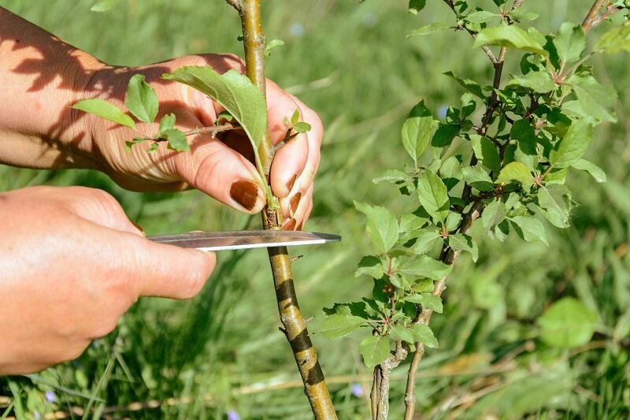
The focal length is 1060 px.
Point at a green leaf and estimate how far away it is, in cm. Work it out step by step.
Location: (230, 98)
Opposite edges: (187, 66), (266, 127)
Span in pixels = sqrt((266 - 187)^2 + (127 - 66)^2) = 100 px
True span ≈ 4.0 cm
Distance = focal length * true span / span in pixels = 1060 * 4.0 / 100 = 42.4 cm
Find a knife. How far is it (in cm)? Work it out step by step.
Location: (244, 239)
Opposite edges: (146, 238), (340, 238)
Span in pixels = 340 - 146 = 194 px
True span ≈ 8.9 cm
Distance = focal length * true span / span in pixels = 1060 * 8.9 / 194 = 48.6 cm
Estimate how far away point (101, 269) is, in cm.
44.6
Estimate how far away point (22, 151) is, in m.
0.644
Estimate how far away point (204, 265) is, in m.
0.477
